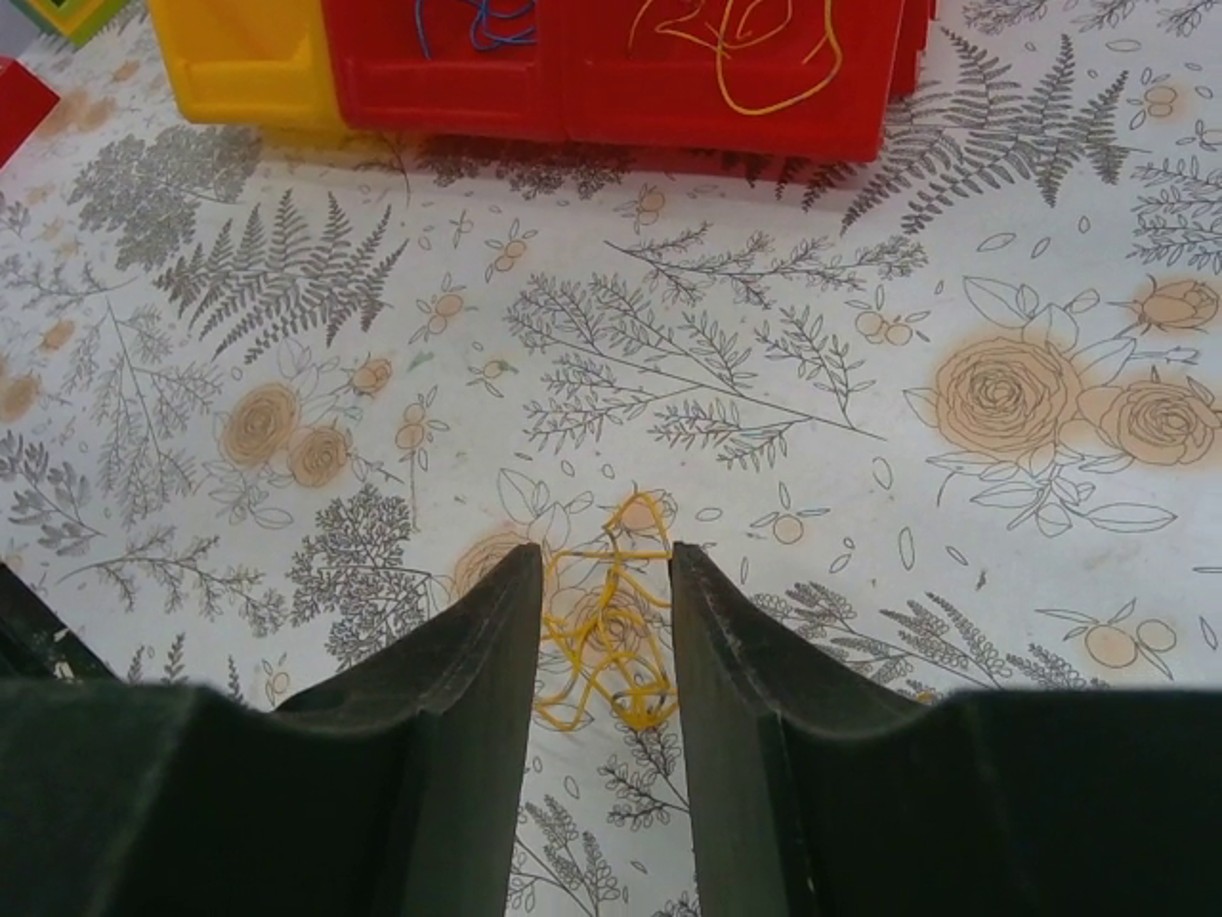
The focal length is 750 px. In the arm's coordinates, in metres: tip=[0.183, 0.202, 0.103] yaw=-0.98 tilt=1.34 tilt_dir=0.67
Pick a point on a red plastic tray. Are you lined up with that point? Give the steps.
Red plastic tray: at (461, 90)
Going straight down, the gripper lands at: (705, 655)
Offset right in the image ≈ -0.081 m
Offset up in the image ≈ 0.226 m
Image right, in the arm's axes = (cos(yaw), sin(yaw)) = (cos(-0.98), sin(-0.98)) = (0.557, -0.830)
Image up, in the arm's axes = (-sin(yaw), cos(yaw)) = (0.830, 0.557)
Move = offset right × image right + offset up × image up = -0.081 × (0.557, -0.830) + 0.226 × (0.830, 0.557) = (0.142, 0.193) m
Goal = tip + move = (0.183, 0.202) + (0.142, 0.193) = (0.325, 0.395) m
Length of the move = √(0.142² + 0.193²) = 0.240 m
Lined up (within 0.02 m)? 0.240 ≥ 0.02, so no
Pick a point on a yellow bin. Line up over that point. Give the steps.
Yellow bin: at (264, 67)
Going straight down, the gripper lands at: (705, 655)
Offset right in the image ≈ -0.189 m
Offset up in the image ≈ 0.280 m
Image right, in the arm's axes = (cos(yaw), sin(yaw)) = (cos(-0.98), sin(-0.98)) = (0.557, -0.830)
Image up, in the arm's axes = (-sin(yaw), cos(yaw)) = (0.830, 0.557)
Move = offset right × image right + offset up × image up = -0.189 × (0.557, -0.830) + 0.280 × (0.830, 0.557) = (0.127, 0.313) m
Goal = tip + move = (0.183, 0.202) + (0.127, 0.313) = (0.310, 0.515) m
Length of the move = √(0.127² + 0.313²) = 0.338 m
Lined up before moving (within 0.02 m)? 0.338 ≥ 0.02, so no
